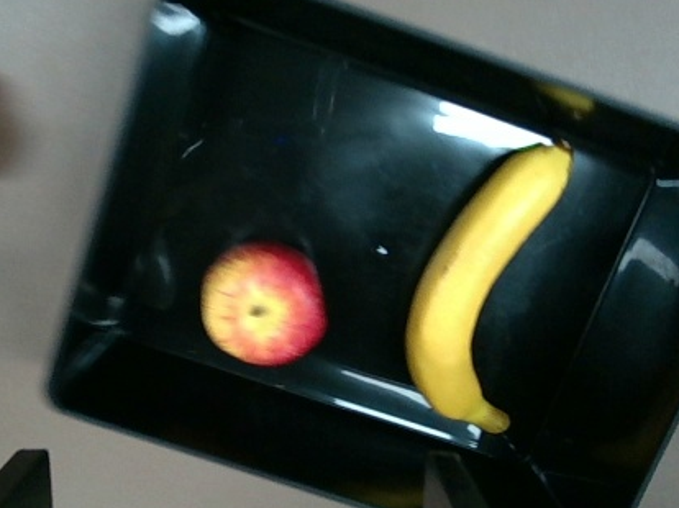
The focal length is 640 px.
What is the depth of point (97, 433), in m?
0.447
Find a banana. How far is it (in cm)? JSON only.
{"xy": [522, 190], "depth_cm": 36.6}
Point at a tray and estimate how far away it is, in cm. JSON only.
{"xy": [299, 120], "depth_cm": 40.1}
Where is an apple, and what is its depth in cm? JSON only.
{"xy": [263, 312], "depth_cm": 35.3}
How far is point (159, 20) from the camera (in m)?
0.302
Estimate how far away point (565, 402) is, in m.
0.419
